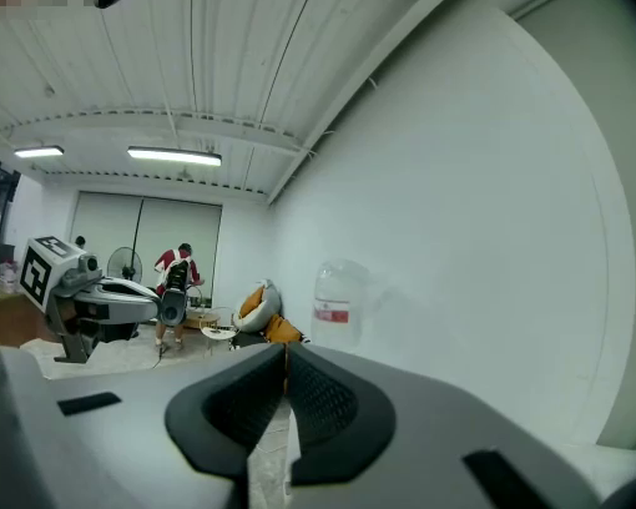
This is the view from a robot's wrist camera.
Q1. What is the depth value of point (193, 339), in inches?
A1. The camera is 105.4 inches from point (193, 339).

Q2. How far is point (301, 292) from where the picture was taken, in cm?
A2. The camera is 219.8 centimetres from point (301, 292).

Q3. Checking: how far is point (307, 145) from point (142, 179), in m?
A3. About 3.685 metres.

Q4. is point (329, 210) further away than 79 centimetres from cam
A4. Yep

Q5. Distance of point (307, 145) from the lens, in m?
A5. About 2.030 metres.

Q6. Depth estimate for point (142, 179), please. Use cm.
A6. That's 280.5 centimetres.

